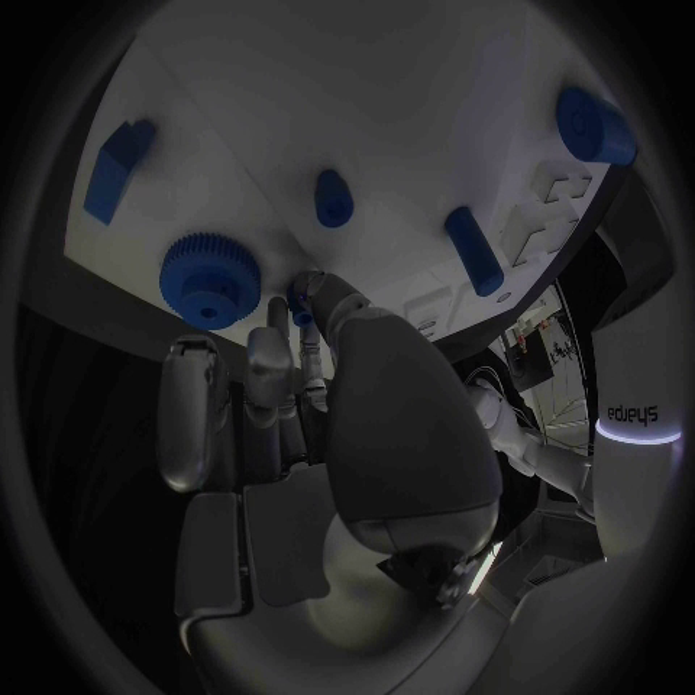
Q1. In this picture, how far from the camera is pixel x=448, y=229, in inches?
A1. I'd say 3.5 in.

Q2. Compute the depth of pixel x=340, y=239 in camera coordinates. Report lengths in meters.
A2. I'd estimate 0.090 m.

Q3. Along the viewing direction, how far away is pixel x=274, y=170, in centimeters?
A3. 5.4 cm or so.

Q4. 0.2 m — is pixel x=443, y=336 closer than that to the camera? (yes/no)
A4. no

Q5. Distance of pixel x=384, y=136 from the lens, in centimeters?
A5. 5.2 cm from the camera.

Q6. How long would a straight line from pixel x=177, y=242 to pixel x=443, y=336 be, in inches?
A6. Somewhere around 13.6 in.

